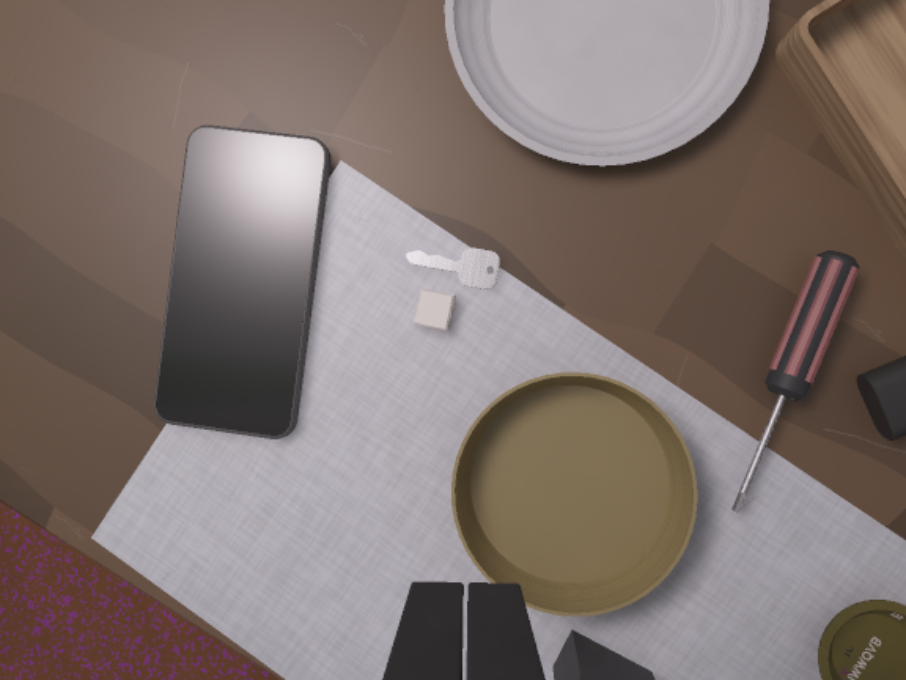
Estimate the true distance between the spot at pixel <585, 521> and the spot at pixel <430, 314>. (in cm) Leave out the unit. 13.2
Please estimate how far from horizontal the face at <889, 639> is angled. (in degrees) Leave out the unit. 0
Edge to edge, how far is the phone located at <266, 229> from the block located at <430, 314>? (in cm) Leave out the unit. 5.6
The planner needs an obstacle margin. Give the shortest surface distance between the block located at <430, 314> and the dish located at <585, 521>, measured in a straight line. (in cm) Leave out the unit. 4.5
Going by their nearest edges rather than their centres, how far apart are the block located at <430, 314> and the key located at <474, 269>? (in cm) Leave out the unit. 0.7
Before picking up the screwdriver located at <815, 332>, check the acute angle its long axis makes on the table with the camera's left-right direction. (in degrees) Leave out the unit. 68
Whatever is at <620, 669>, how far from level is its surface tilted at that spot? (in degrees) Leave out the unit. 90
